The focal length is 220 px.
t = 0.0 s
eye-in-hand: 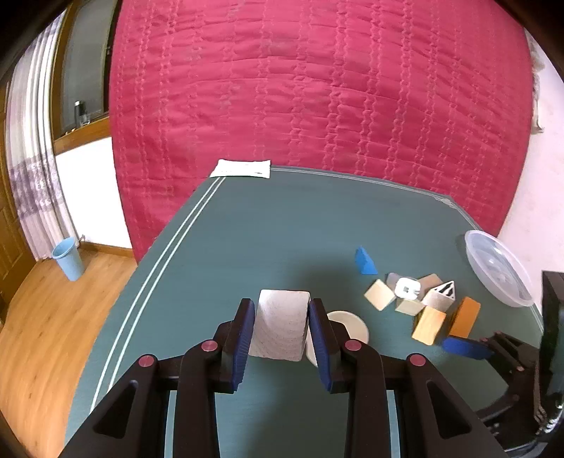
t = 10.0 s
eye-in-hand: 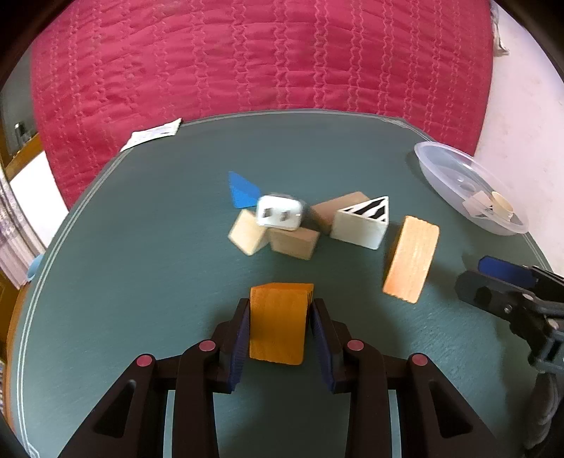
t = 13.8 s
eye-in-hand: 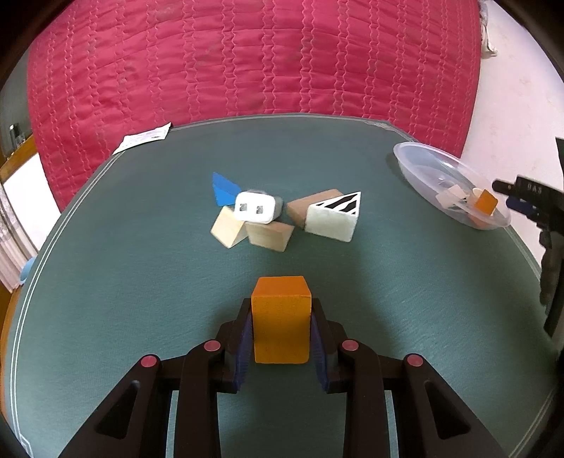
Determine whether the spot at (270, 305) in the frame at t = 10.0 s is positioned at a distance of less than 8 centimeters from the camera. no
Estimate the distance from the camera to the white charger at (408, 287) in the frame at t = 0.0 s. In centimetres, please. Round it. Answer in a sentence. The range from the camera to the white charger at (408, 287) in the frame at t = 0.0 s is 21 centimeters.
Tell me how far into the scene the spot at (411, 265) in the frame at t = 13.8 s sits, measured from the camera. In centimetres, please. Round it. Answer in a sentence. The spot at (411, 265) in the frame at t = 13.8 s has a depth from the camera of 17 centimeters.
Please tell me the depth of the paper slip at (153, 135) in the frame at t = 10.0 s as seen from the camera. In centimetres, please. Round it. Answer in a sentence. The scene depth at the paper slip at (153, 135) in the frame at t = 10.0 s is 39 centimeters.
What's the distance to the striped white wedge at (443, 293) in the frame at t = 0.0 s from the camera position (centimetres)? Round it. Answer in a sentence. Along the camera's viewing axis, the striped white wedge at (443, 293) in the frame at t = 0.0 s is 21 centimeters out.
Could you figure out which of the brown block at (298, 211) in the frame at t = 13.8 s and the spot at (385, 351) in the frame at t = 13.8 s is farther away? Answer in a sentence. When the brown block at (298, 211) in the frame at t = 13.8 s and the spot at (385, 351) in the frame at t = 13.8 s are compared by camera distance, the farther is the brown block at (298, 211) in the frame at t = 13.8 s.
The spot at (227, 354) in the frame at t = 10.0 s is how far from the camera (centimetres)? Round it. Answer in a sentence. Looking through the camera, the spot at (227, 354) in the frame at t = 10.0 s is about 7 centimeters away.
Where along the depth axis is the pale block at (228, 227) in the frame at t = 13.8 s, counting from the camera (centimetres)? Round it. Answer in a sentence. The estimated depth of the pale block at (228, 227) in the frame at t = 13.8 s from the camera is 18 centimeters.
